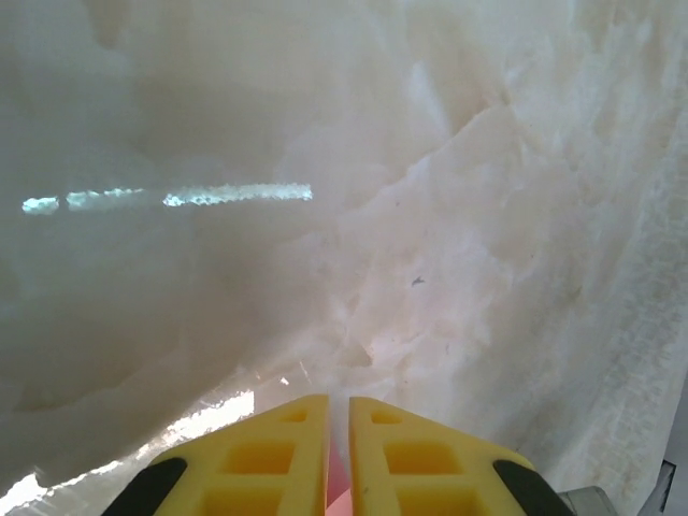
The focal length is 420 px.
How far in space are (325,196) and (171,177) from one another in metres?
0.037

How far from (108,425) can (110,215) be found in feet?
0.138

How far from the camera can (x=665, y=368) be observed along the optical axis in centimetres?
42.3

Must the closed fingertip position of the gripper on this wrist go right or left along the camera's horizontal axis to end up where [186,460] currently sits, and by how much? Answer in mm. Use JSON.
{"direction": "left", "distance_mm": 24}

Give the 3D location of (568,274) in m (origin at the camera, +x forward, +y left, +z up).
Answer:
(0.211, -0.116, -0.006)

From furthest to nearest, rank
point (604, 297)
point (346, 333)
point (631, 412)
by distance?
point (631, 412)
point (604, 297)
point (346, 333)

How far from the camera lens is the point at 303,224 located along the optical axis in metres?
0.102

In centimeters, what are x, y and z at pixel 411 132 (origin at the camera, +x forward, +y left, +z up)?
(11.8, -2.1, 3.6)

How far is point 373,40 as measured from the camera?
0.336 ft

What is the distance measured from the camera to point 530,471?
6.2 centimetres

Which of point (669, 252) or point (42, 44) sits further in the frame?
point (669, 252)

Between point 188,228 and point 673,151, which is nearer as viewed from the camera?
point 188,228

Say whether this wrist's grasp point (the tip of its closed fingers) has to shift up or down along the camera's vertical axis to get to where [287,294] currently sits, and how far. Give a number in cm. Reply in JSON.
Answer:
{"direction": "up", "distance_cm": 2.6}

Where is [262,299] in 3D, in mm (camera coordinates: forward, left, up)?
(100, 17, -9)

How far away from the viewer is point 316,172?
101 mm

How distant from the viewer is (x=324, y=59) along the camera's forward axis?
9.5 centimetres

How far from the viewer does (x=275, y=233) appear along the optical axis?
98 mm

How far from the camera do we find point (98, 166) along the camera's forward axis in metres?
0.072

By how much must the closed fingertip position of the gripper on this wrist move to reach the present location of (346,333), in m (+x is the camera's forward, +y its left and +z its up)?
(0.026, -0.002, 0.014)

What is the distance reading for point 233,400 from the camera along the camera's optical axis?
0.332ft

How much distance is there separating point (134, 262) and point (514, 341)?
0.165 m

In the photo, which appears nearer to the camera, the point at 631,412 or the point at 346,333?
the point at 346,333

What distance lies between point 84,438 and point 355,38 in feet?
0.340

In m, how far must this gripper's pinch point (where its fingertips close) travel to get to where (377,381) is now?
0.042

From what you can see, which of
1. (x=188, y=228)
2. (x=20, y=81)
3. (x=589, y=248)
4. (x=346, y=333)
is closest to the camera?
(x=20, y=81)

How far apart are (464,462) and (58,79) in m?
0.087

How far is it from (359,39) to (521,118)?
0.080m
